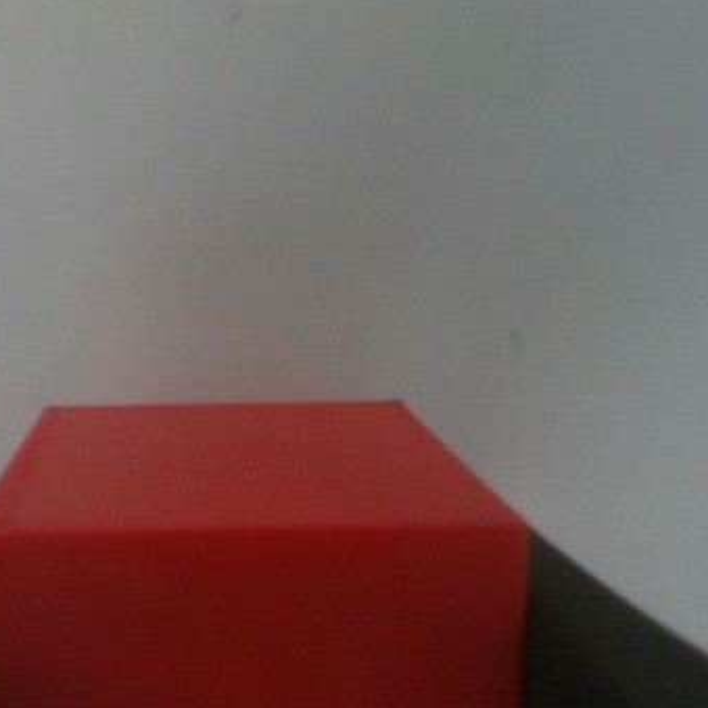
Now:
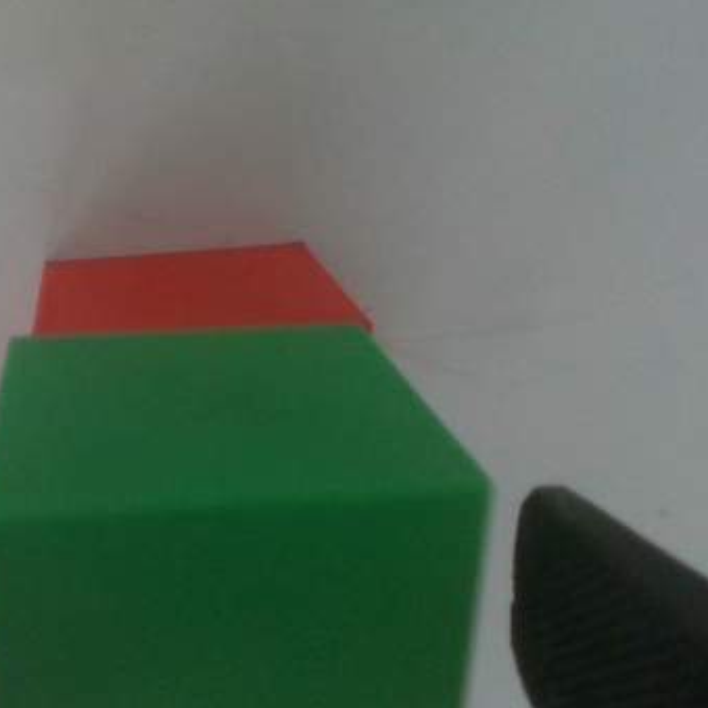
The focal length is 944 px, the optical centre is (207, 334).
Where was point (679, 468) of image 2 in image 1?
out of view
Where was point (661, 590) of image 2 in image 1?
on the gripper
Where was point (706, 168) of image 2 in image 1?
out of view
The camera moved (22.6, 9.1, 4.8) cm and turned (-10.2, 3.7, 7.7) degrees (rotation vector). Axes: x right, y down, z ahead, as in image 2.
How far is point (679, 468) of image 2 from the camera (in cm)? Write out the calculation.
In image 1: out of view, so can't triangulate
Depth ≈ 20.2 cm
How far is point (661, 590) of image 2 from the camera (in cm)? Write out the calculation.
In image 1: it moves with the camera, so can't triangulate
Depth ≈ 9.0 cm
